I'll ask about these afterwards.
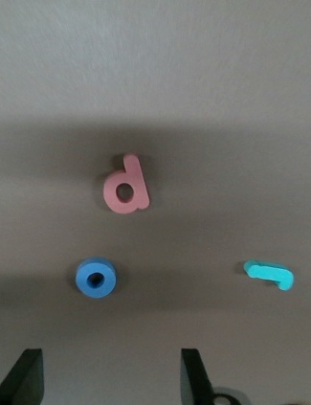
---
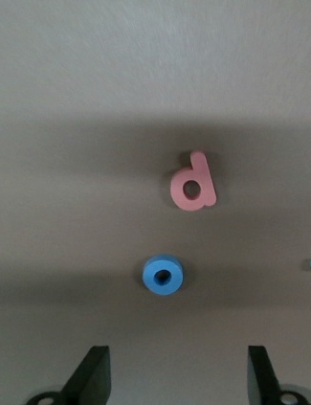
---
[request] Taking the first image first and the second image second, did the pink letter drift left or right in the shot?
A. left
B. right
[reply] B
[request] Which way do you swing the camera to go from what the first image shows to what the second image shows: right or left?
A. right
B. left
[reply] B
